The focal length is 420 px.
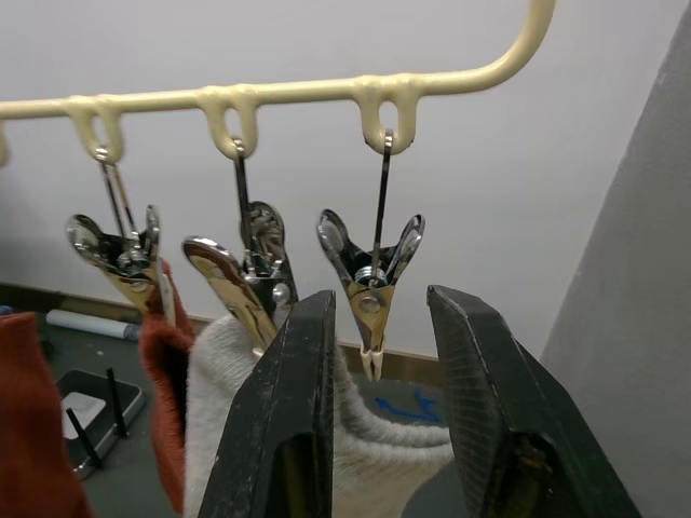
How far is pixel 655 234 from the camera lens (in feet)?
1.993

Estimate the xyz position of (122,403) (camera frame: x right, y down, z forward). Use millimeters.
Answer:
(-508, 333, 940)

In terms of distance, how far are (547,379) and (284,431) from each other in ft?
0.142

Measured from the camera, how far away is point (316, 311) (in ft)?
0.290

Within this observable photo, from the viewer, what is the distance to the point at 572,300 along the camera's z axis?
0.809m

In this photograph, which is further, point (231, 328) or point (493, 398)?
point (231, 328)

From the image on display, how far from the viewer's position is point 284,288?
143 millimetres

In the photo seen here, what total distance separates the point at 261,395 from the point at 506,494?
0.042 meters

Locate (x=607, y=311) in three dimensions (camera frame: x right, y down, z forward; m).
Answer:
(0.452, 0.095, 0.715)

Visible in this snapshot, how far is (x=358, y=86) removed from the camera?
0.149 m

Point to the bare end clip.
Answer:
(369, 275)

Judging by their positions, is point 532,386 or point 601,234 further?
point 601,234

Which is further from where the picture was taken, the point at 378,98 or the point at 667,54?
the point at 667,54

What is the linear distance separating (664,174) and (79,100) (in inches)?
28.01

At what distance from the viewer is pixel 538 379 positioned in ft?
0.223

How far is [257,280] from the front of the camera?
14.1cm

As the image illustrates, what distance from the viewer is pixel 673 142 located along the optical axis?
0.578 meters

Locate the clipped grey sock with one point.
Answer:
[222,378]

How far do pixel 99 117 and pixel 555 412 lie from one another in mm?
186
